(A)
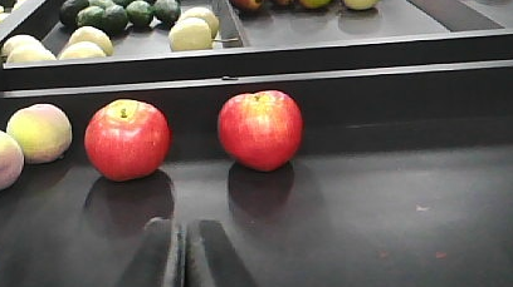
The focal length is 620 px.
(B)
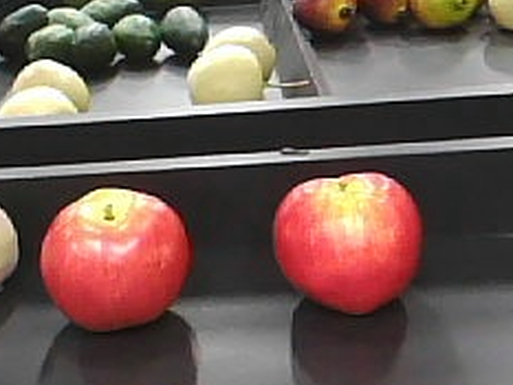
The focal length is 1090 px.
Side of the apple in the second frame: right.
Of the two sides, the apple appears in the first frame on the left.
